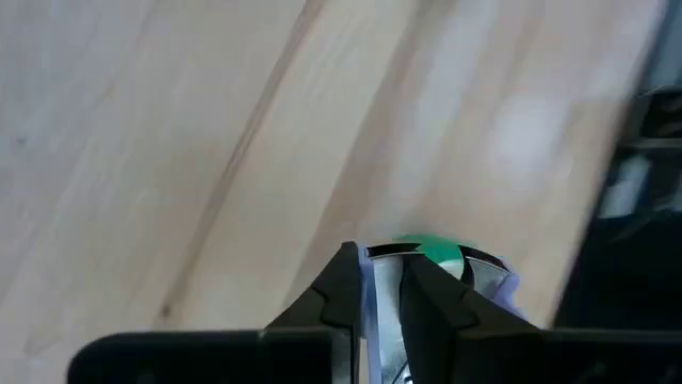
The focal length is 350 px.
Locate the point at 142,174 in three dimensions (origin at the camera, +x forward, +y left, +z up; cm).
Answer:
(12.5, 7.3, 0.8)

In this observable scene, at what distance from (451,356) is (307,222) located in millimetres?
99

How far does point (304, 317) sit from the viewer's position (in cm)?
6.2

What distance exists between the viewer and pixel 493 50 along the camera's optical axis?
0.619 ft

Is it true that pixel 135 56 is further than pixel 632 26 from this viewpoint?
No

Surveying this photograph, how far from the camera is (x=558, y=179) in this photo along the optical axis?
220mm

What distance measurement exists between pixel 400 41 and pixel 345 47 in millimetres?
29

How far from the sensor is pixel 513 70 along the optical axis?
19.5cm

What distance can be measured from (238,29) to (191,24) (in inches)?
0.67

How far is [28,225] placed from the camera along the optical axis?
11.2 cm

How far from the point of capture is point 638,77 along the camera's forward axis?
245mm

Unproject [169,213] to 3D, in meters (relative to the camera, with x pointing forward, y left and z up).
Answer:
(0.129, 0.065, -0.007)

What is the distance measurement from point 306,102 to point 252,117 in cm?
2.4

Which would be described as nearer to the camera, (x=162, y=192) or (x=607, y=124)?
(x=162, y=192)

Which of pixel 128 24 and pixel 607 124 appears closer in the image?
pixel 128 24

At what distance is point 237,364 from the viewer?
3.6 centimetres

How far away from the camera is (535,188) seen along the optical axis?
211 mm
